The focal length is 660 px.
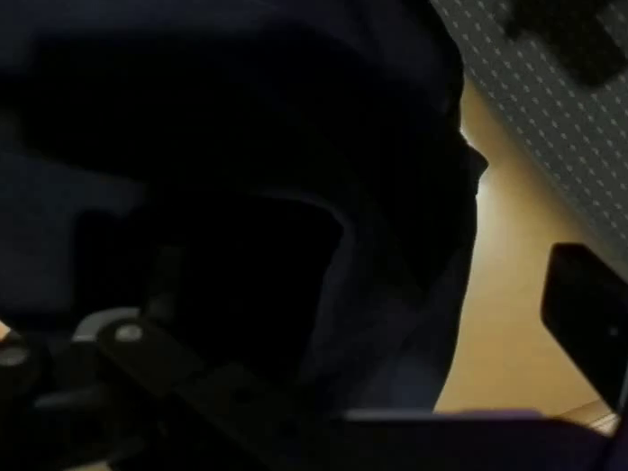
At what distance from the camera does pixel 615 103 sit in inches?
47.27

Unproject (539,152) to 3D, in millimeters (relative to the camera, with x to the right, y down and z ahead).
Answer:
(408, -153, 1252)

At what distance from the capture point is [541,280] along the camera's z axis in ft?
2.822

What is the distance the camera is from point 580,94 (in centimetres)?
120.3

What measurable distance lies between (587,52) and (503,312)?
0.550 meters

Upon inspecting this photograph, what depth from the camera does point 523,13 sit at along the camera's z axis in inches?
45.87

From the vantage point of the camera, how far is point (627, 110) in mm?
1203

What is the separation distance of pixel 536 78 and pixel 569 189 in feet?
0.717

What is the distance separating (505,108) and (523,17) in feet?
0.523

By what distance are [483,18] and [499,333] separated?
57.9 cm

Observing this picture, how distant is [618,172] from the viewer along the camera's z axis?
124.9 centimetres

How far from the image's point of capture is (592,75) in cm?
118.8

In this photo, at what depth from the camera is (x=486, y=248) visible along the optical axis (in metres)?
0.850

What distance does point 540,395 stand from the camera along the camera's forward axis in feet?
3.091

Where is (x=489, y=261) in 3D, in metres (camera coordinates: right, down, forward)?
(0.218, 0.032, 0.860)

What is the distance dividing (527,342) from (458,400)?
133mm

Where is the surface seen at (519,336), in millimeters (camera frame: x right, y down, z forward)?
(265, 131, 903)
